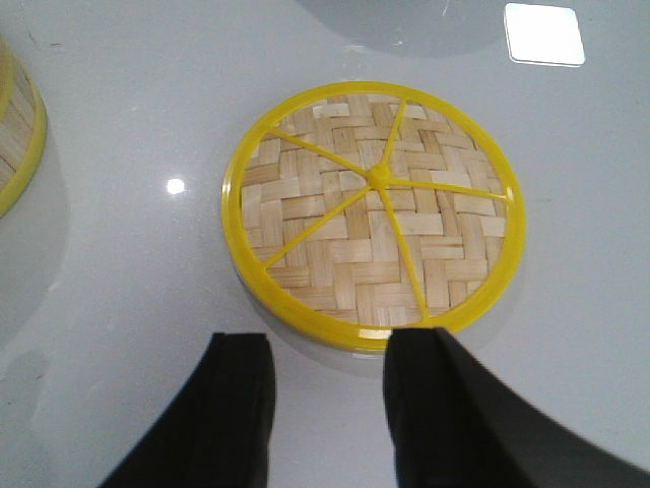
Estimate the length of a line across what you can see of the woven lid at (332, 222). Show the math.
Real size ≈ 21.8 cm
Endpoints: (230, 249), (513, 177)
Apparent size = √((513 − 230)² + (249 − 177)²) = 292 px
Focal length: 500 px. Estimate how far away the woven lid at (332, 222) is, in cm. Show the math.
Distance from the camera = focal length × real size ÷ apparent size = 500 × 21.8 ÷ 292 = 37.3 cm
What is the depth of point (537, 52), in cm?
46.9
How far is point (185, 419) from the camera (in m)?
0.08
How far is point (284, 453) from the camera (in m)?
0.31
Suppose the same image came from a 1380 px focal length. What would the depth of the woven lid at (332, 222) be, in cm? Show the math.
Distance from the camera = focal length × real size ÷ apparent size = 1380 × 21.8 ÷ 292 = 103.0 cm
